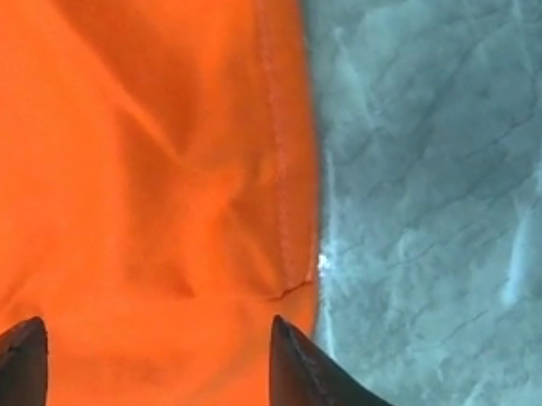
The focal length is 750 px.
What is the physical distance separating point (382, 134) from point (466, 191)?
0.02 meters

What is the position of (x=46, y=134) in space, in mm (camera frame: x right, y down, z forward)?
(-59, -18, 194)

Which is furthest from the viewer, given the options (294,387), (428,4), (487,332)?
(487,332)

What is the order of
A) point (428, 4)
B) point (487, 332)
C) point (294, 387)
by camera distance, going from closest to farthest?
point (294, 387)
point (428, 4)
point (487, 332)

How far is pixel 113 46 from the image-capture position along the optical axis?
17.3cm

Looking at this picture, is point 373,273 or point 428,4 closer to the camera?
point 428,4

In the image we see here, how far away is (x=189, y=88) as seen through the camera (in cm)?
17.7

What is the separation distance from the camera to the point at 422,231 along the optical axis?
187mm

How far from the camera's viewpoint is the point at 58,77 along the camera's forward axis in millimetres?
188

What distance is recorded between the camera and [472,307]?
0.19 m

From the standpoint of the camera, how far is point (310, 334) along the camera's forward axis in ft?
0.65

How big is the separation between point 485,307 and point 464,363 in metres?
0.02

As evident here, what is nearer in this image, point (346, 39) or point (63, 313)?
point (346, 39)

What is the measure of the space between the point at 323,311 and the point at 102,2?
0.10 meters

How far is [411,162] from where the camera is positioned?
183 millimetres

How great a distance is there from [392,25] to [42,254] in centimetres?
10.9

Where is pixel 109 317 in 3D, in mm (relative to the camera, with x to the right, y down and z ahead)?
(-44, 31, 202)

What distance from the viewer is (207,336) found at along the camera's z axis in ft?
0.65

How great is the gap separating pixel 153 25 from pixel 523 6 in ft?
0.27

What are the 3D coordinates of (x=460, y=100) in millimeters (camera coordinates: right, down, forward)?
(42, -23, 177)

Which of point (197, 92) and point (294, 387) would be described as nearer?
point (294, 387)

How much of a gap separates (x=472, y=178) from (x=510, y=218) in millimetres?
13

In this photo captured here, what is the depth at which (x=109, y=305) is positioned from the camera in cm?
20.0
